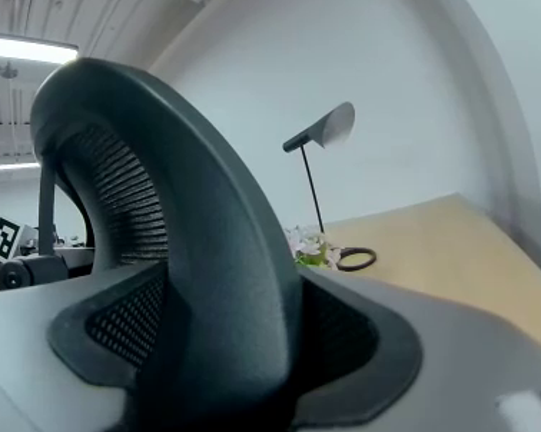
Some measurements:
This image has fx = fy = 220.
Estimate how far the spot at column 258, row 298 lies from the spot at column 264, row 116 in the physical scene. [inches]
It comes to 53.9 inches.
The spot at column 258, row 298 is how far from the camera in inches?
2.9 inches from the camera.
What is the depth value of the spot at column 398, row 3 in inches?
Depth: 27.7 inches.
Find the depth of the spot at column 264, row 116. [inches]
The depth is 50.3 inches.
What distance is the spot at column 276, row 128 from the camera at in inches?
About 49.7 inches.
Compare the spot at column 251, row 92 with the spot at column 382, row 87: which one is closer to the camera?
The spot at column 382, row 87, I think.
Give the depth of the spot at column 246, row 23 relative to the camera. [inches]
43.3 inches, roughly.
